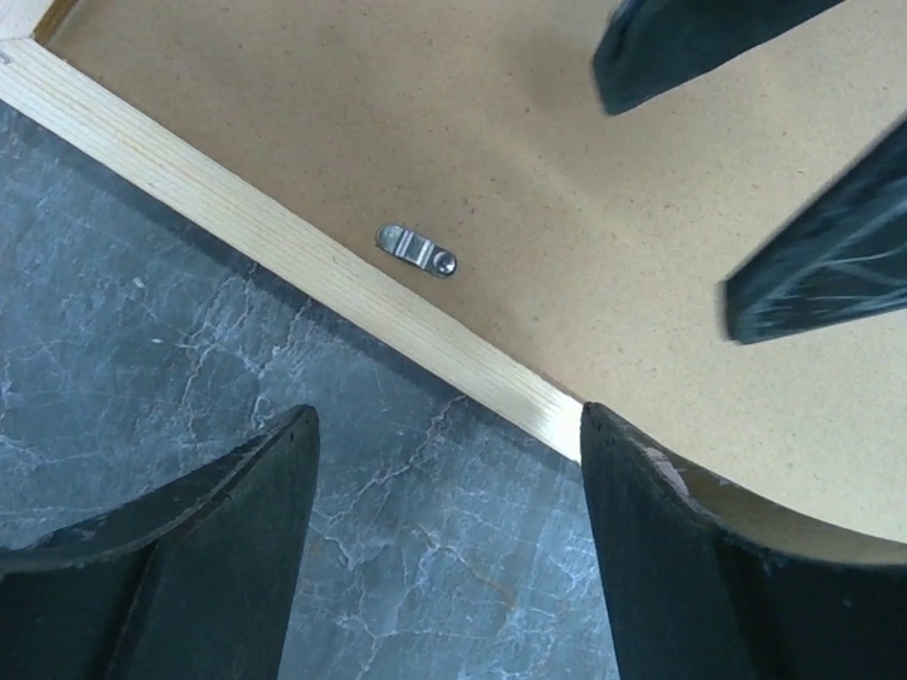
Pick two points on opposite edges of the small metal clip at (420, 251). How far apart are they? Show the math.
Physical span ≈ 2.3 cm
Opposite edges: (379, 231), (455, 269)
Span in pixels = √((455 − 379)² + (269 − 231)²) = 85 px
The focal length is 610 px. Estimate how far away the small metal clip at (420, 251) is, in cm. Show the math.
Depth = focal length × physical span ÷ span in pixels = 610 × 2.3 ÷ 85 = 16.5 cm
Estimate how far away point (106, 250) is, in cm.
15.8
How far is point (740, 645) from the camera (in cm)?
6.6
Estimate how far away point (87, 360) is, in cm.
15.8
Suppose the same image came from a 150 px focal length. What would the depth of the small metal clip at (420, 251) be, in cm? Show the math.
Depth = focal length × physical span ÷ span in pixels = 150 × 2.3 ÷ 85 = 4.1 cm
